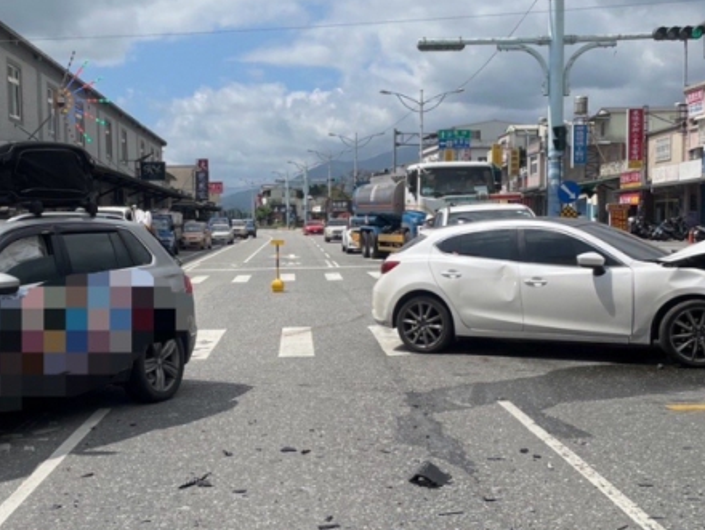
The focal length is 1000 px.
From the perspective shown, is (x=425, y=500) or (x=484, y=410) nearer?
(x=425, y=500)

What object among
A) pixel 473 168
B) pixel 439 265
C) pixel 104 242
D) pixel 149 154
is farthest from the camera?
pixel 149 154

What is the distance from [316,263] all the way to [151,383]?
84.0ft

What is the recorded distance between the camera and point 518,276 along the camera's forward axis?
11254mm

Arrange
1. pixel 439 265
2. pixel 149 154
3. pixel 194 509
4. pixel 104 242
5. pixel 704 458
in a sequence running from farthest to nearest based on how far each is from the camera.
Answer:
pixel 149 154 > pixel 439 265 > pixel 104 242 > pixel 704 458 > pixel 194 509

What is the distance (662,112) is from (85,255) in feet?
213

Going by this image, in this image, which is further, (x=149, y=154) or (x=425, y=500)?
(x=149, y=154)

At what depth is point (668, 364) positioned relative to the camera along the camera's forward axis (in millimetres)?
10889

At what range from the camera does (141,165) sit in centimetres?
6204

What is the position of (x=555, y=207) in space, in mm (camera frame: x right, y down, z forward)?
(5368, -1527, 27682)

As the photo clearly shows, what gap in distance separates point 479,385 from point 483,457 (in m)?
2.85

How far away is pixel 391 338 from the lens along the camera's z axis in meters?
13.1

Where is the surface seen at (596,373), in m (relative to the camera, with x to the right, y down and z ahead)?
(2.43, 1.10, 10.38)

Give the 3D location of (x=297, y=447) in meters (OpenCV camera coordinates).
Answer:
(-0.40, 1.32, 7.21)

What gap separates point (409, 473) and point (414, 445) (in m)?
0.76

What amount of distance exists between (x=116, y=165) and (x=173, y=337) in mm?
48052

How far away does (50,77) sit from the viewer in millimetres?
39089

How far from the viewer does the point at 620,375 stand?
33.7 ft

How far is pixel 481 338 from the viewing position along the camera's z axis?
12.5m

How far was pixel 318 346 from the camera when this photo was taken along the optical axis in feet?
41.0

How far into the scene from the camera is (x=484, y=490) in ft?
20.2

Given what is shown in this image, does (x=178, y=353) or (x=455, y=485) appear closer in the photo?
(x=455, y=485)

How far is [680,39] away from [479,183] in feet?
26.1
